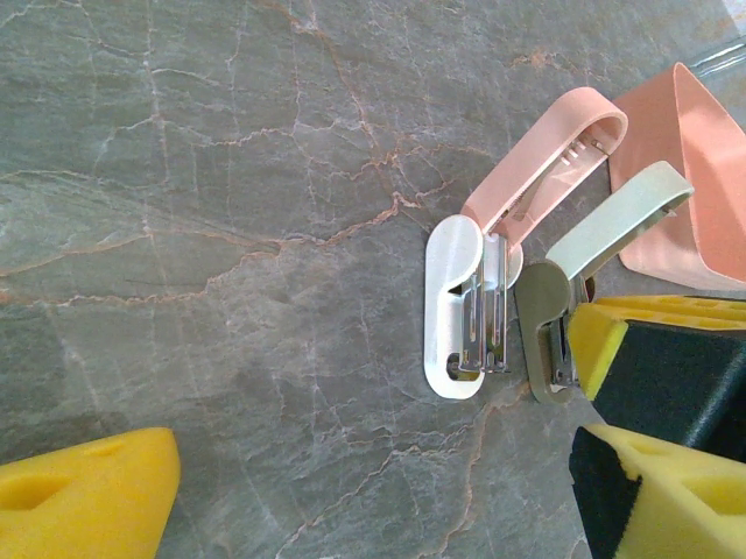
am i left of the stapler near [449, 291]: yes
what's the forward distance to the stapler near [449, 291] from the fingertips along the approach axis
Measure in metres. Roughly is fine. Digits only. 0.08
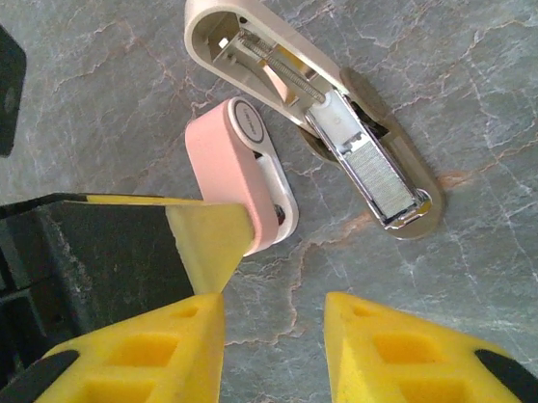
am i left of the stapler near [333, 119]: yes
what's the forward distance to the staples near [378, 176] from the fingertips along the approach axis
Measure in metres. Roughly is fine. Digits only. 0.05
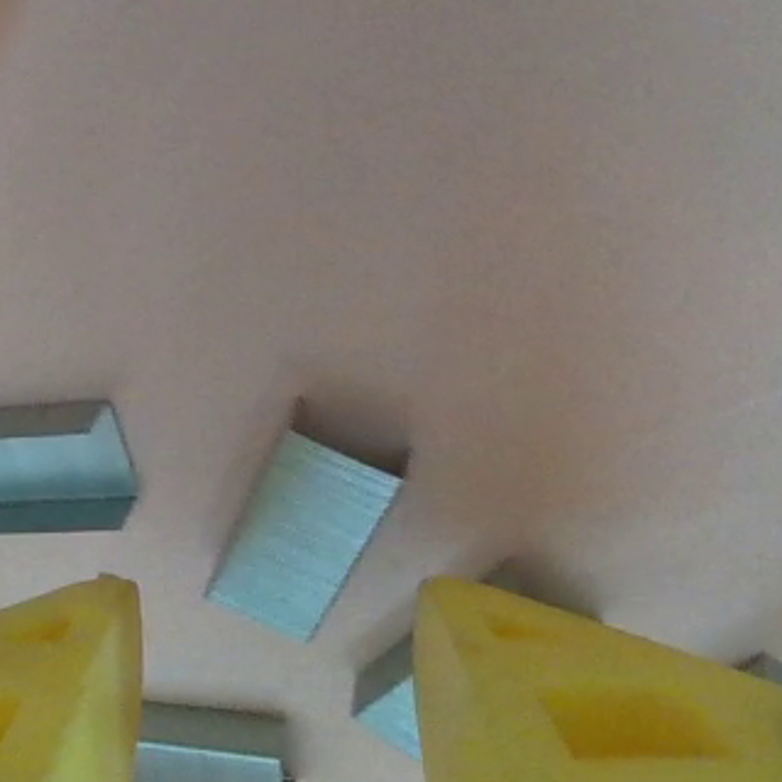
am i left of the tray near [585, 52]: yes
